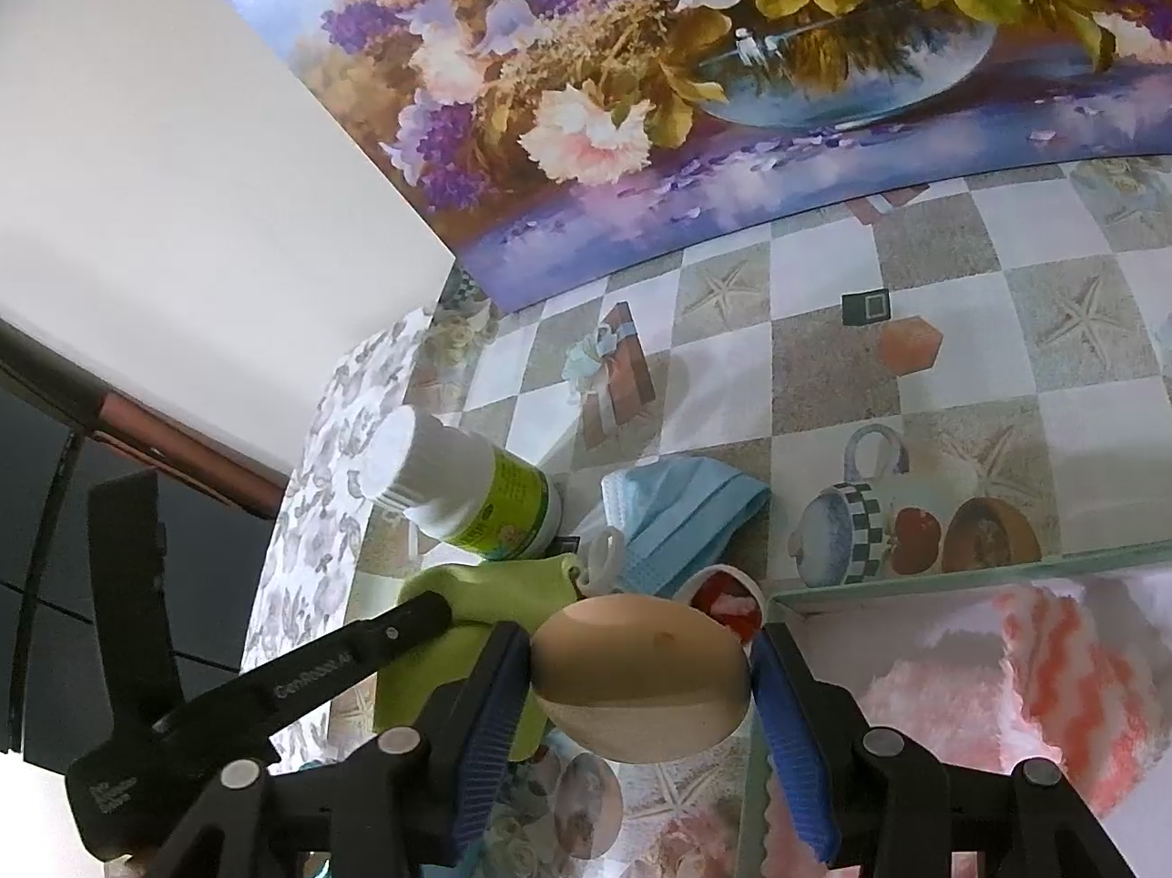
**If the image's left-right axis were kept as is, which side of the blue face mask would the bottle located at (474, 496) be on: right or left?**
left

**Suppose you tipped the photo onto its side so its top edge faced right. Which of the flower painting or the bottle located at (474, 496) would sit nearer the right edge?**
the flower painting

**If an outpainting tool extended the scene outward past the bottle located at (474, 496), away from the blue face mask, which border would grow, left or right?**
left

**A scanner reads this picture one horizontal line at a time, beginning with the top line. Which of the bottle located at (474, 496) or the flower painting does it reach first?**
the flower painting

